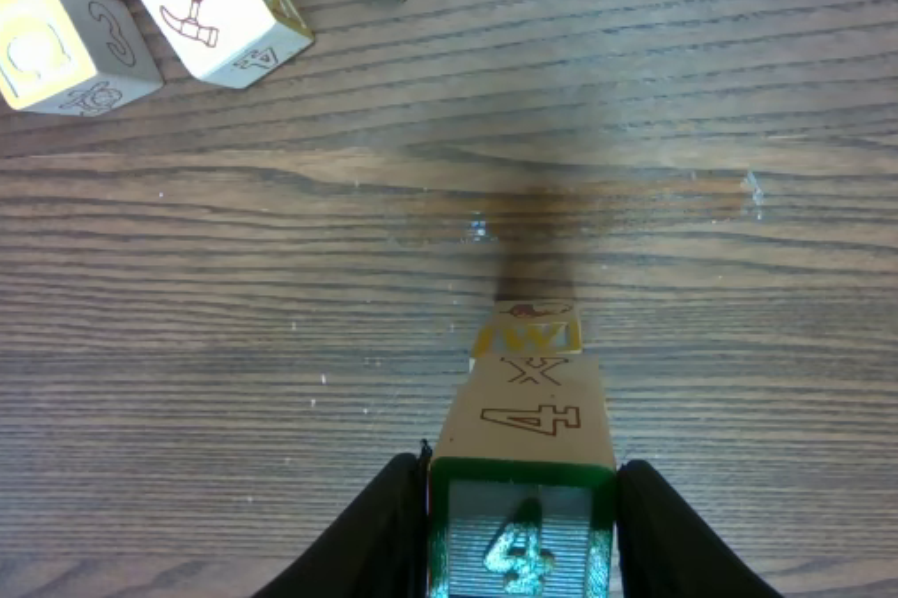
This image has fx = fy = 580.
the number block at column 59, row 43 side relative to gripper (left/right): left
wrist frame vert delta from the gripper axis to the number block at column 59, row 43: 2.5 inches up
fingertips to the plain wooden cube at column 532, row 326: 3.2 inches
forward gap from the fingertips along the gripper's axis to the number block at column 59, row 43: 4.2 inches
